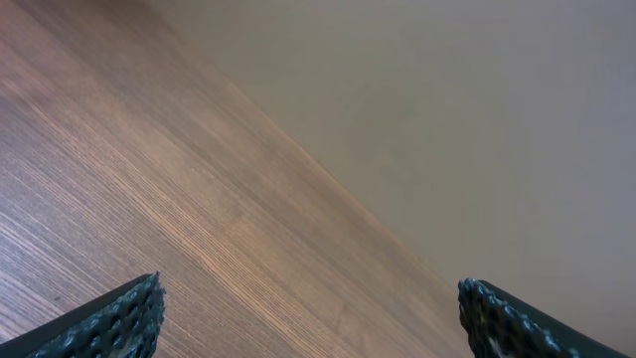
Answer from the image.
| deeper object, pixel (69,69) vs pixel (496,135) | pixel (496,135) |
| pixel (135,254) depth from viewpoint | 10.0 inches |
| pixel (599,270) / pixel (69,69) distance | 34.6 inches |
